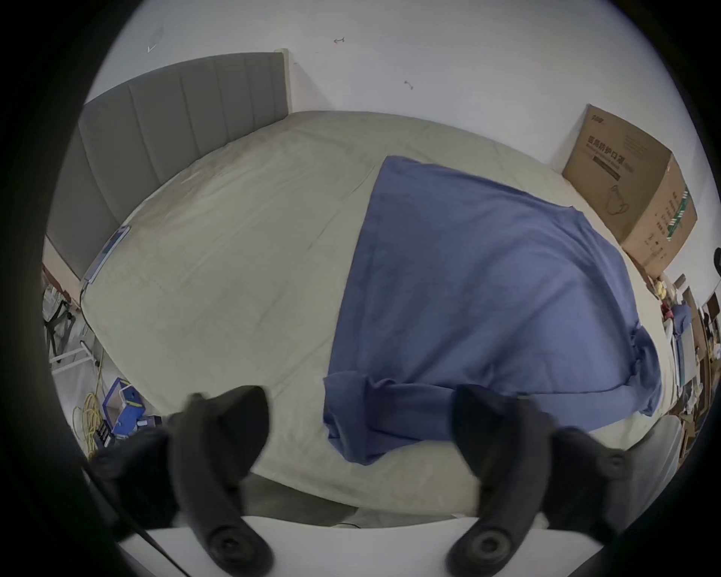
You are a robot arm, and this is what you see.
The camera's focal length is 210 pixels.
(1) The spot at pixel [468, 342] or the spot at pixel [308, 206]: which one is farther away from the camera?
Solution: The spot at pixel [308, 206]
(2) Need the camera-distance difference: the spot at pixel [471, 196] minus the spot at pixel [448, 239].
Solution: 72 mm
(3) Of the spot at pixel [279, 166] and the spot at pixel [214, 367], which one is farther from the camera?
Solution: The spot at pixel [279, 166]
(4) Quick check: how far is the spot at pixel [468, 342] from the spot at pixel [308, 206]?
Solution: 246 mm
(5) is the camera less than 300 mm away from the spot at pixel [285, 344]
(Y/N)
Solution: Y
